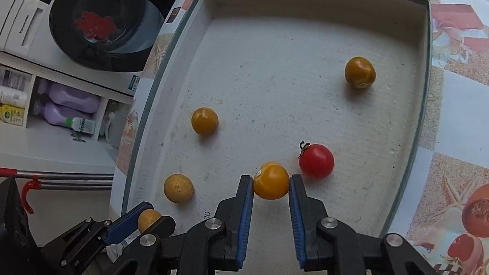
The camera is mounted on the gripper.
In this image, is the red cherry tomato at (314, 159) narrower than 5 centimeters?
yes

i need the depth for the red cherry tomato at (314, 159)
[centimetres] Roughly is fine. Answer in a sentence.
It's 13 centimeters away.

